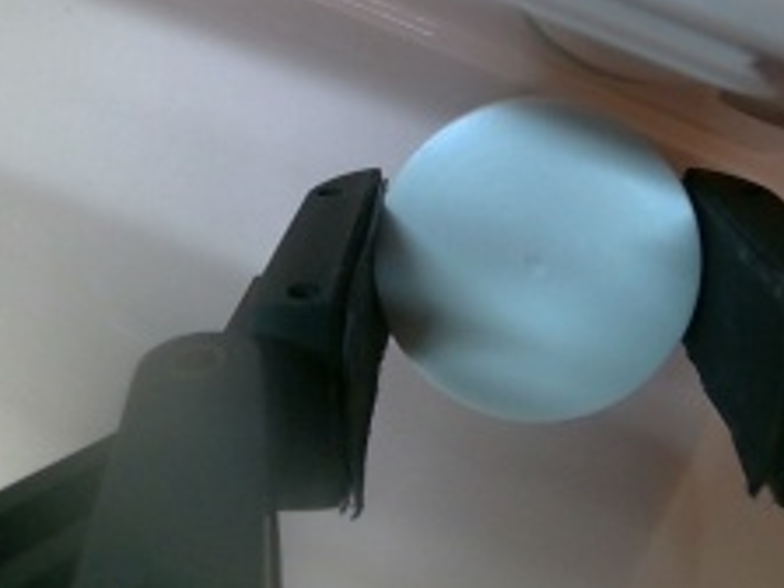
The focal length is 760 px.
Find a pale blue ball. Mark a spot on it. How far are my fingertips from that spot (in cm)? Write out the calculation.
Where the fingertips would meet: at (524, 229), depth ≈ 11.2 cm
Pale blue ball: at (537, 257), depth ≈ 8.7 cm
Ahead = object depth − fingertip depth = 8.7 − 11.2 = -2.5 cm
Right of the fingertips ≈ 0.0 cm
Down from the fingertips ≈ 0.2 cm
Total distance = √(ahead² + right² + down²) = √((-2.5)² + 0.0² + 0.2²) = 2.5 cm
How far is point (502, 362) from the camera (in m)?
0.088
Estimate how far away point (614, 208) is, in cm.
8.8
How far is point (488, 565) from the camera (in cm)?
17.6
